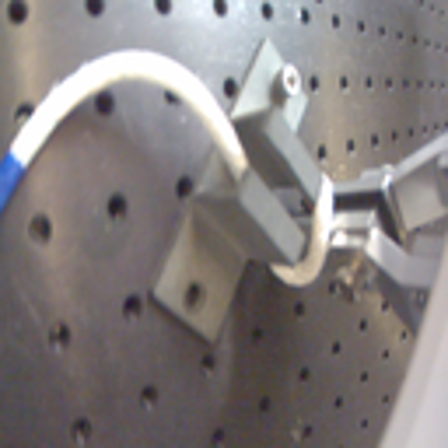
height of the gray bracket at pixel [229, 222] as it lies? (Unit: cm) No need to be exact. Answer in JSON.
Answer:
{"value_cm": 3}
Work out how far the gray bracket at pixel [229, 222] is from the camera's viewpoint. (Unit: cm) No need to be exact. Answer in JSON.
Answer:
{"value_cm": 12}
